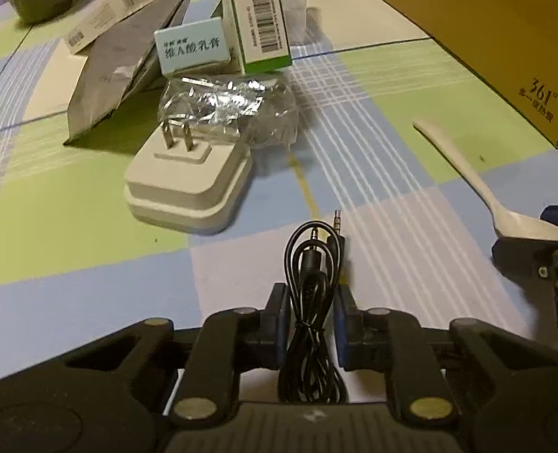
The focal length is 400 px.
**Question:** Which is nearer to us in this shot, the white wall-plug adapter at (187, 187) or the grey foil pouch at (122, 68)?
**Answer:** The white wall-plug adapter.

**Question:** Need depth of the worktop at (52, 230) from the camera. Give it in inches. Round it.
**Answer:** About 9 in.

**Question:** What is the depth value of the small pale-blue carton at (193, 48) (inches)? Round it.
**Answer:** About 8 in.

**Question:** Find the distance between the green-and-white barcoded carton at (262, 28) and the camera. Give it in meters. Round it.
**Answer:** About 0.21 m.

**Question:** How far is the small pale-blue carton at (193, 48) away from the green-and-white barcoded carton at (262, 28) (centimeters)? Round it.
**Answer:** About 4 cm.

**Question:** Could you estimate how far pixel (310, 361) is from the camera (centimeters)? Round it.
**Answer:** About 15 cm.

